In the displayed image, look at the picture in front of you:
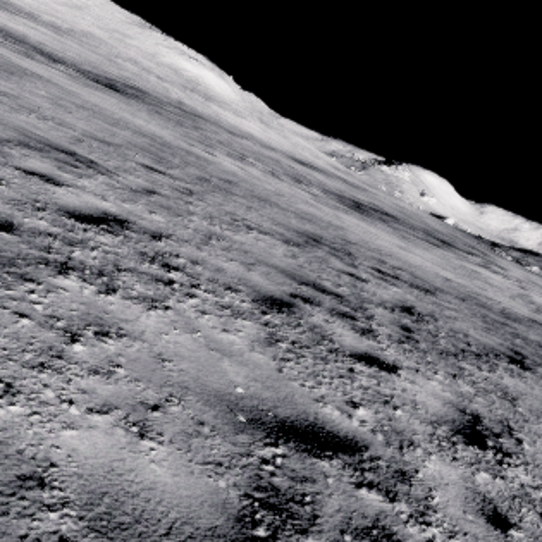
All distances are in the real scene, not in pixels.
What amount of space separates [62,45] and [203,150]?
87.7 feet

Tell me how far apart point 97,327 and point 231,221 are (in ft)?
18.8

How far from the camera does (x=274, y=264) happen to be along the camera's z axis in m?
7.74

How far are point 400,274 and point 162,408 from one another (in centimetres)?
1067

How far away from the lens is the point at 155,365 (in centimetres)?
344

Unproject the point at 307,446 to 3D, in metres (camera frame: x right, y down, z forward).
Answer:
(0.19, 1.07, 3.57)

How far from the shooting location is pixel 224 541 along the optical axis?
2.42 metres

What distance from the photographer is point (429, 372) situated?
666 cm

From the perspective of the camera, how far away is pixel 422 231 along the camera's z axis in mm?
38261

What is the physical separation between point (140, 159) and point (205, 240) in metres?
4.02

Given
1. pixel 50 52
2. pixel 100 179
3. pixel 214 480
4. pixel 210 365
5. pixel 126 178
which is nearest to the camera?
pixel 214 480

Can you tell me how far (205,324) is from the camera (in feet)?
14.7

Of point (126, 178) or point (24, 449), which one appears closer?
point (24, 449)

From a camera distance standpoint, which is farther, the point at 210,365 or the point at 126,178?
the point at 126,178

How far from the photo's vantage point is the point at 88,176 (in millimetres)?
6977

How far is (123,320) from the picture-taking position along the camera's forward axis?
375cm

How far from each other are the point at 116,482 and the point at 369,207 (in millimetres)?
33245

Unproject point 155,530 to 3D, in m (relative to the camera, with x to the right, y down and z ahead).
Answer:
(-0.47, 1.04, 2.25)

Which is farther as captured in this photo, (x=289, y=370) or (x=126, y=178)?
(x=126, y=178)

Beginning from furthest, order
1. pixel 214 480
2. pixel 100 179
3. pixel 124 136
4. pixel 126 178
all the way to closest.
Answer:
1. pixel 124 136
2. pixel 126 178
3. pixel 100 179
4. pixel 214 480

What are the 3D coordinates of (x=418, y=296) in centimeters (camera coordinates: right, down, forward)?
(278, 46, 1144)

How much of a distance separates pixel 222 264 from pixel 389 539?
376 centimetres

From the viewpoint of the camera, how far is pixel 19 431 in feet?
7.49
